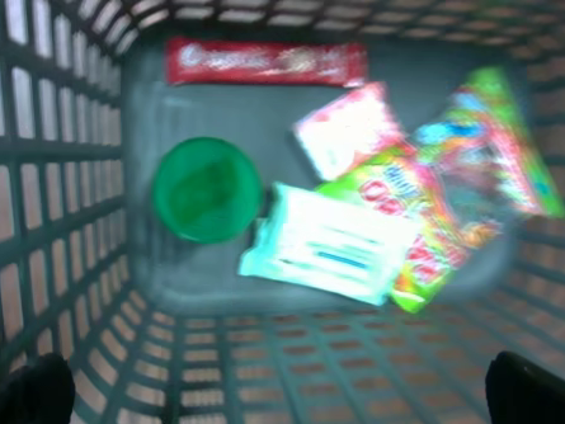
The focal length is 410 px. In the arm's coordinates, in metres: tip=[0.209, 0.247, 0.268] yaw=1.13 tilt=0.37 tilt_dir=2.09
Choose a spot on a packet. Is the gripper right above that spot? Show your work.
Packet: pixel (332, 246)
Spot straight below the gripper: (222, 242)
Error right in the image ≈ 0.092 m
Error up in the image ≈ -0.017 m
Image right, in the arm's axes = (cos(yaw), sin(yaw)) = (cos(1.13), sin(1.13)) = (0.427, 0.904)
Image up, in the arm's axes = (-sin(yaw), cos(yaw)) = (-0.904, 0.427)
Move = error right × image right + error up × image up = 0.092 × (0.427, 0.904) + (-0.017) × (-0.904, 0.427) = (0.055, 0.076) m
New position = tip + move = (0.209, 0.247) + (0.055, 0.076) = (0.264, 0.323) m
Length of the move = √(0.055² + 0.076²) = 0.094 m
Lined up (within 0.02 m)? 0.094 ≥ 0.02, so no
